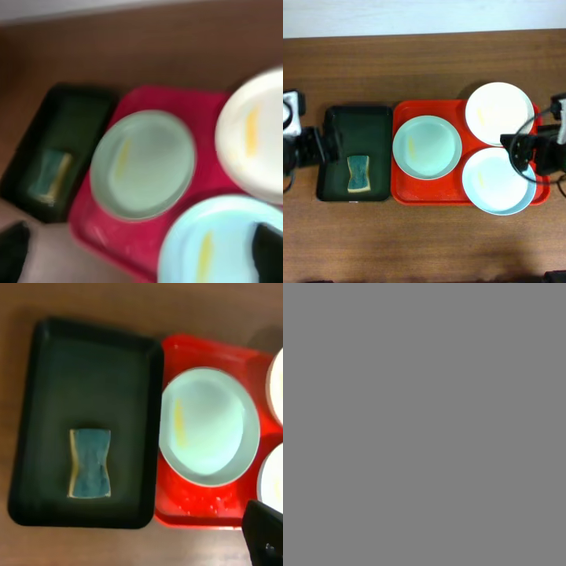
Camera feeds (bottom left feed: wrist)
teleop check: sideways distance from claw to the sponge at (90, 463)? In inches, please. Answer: 1.5 to the left
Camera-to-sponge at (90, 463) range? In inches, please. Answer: 13.3
